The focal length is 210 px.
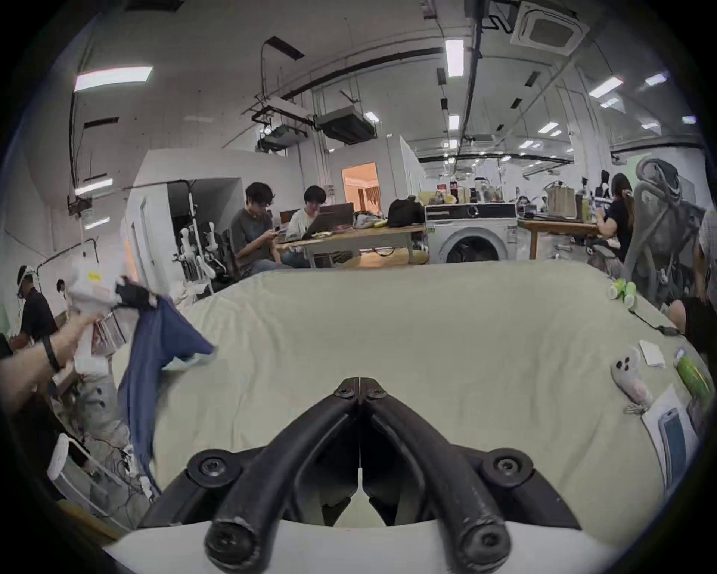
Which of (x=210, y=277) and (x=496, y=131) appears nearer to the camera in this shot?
(x=210, y=277)

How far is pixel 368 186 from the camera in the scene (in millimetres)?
6049

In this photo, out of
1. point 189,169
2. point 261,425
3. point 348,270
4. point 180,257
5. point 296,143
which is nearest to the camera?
point 261,425

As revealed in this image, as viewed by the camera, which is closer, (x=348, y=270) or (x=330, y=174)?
(x=348, y=270)

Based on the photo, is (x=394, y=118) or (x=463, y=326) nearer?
(x=463, y=326)

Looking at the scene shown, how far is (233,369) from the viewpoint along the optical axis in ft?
1.326

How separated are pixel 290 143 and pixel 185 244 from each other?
15.082 feet

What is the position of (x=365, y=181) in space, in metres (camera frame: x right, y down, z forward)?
(0.218, -3.251, 6.009)

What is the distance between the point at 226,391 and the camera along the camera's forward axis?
1.112 ft

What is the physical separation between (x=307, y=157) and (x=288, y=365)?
6666 millimetres

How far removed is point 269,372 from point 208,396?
0.146m

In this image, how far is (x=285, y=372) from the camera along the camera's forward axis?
390mm

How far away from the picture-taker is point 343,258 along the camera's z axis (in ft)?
6.525

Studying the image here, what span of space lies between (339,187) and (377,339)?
6.573 m

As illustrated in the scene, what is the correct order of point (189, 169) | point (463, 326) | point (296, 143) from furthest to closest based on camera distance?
point (296, 143) > point (189, 169) > point (463, 326)

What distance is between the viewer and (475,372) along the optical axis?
1.018ft

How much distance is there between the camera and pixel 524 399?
0.735ft

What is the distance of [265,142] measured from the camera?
180.76 inches

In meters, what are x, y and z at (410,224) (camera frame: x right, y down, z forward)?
(0.320, -0.387, 1.239)

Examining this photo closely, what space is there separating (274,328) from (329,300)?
0.225 metres

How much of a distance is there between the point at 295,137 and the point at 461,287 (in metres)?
6.286

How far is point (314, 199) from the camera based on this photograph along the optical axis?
189.2 centimetres

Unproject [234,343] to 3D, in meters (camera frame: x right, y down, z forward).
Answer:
(-0.340, 0.154, 0.508)
